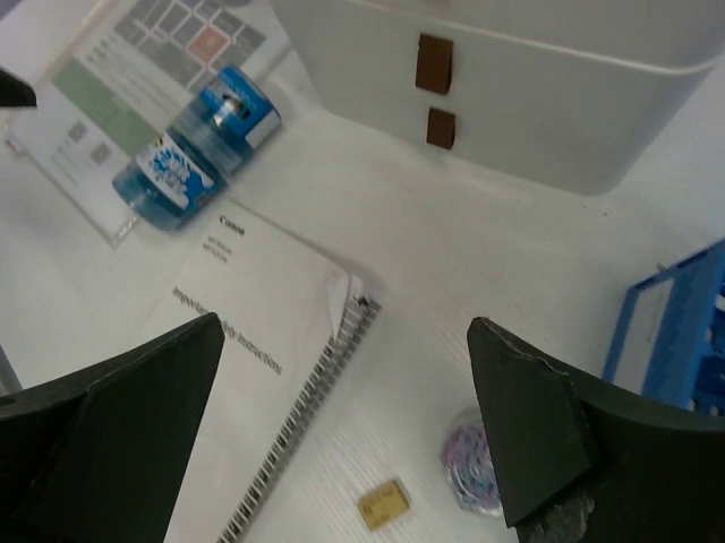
Input: what length is the blue jar
Give it in meters. Return JSON.
Output: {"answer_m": 0.145}
Input: Find the depth of the blue jar. Give it in meters. Return JSON.
Output: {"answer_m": 0.365}
